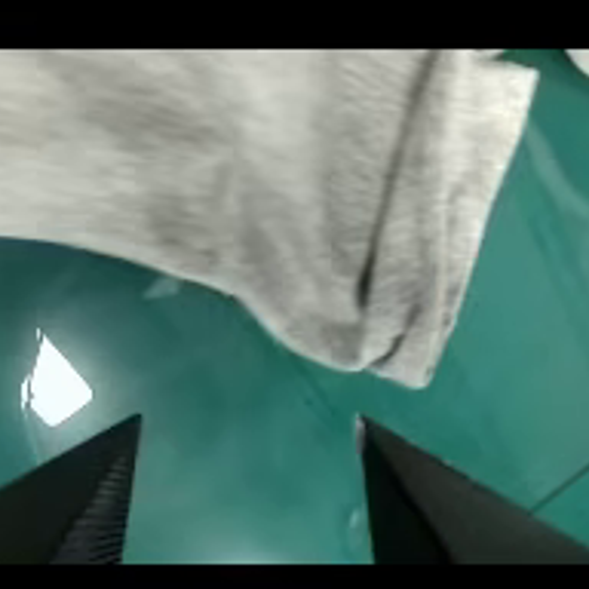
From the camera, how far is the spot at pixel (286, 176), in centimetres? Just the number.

23.5

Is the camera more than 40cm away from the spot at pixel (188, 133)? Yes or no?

No

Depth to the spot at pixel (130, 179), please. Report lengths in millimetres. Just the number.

219

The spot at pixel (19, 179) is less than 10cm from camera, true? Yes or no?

No

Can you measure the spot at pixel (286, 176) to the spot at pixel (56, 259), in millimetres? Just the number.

78

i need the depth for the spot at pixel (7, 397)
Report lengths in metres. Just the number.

0.239

